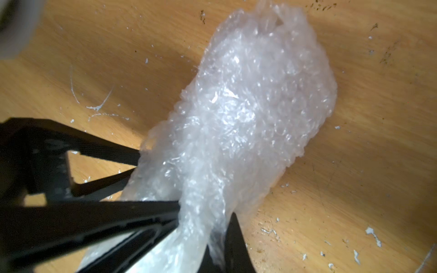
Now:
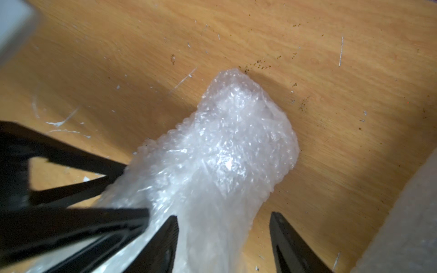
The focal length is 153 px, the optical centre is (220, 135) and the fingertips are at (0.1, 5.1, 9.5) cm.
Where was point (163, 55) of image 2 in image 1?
[191, 13]
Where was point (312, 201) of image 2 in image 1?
[397, 183]
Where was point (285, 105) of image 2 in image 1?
[360, 59]
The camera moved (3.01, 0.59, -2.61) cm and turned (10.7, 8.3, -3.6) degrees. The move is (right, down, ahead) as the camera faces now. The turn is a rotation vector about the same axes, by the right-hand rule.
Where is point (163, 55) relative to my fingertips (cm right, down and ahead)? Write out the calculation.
In image 1: (191, 13)
Lens distortion: small, but non-square pixels can throw off triangulation
Depth: about 24.8 cm
Right of the camera: about -9.2 cm
Down from the camera: about -12.2 cm
Offset = (right, down, depth) - fingertips = (-9.2, -12.2, 24.8) - (0.1, 5.1, 9.5) = (-9.3, -17.3, 15.3) cm
Between the fingers? no
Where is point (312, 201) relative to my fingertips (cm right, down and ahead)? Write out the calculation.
In image 1: (397, 183)
Lens distortion: small
Corrected for the turn = (397, 183) rotated by (-10.7, -8.3, 3.6) degrees = (360, 217)
Disparity in x = 360 - 312 = 48 px
Pixels from centre = 360 - 220 = 140 px
Depth = (focal length * move right - pixels from centre * move ahead) / disparity = (153 * 3.01 - 140 * (-2.61)) / 48 = (460.53 - (-365.4)) / 48 = 825.93 / 48 = 17.2 cm
Right of the camera: about 10.4 cm
Down from the camera: about 6.9 cm
Offset = (right, down, depth) - fingertips = (10.4, 6.9, 17.2) - (0.1, 5.1, 9.5) = (10.3, 1.8, 7.7) cm
Between the fingers? no
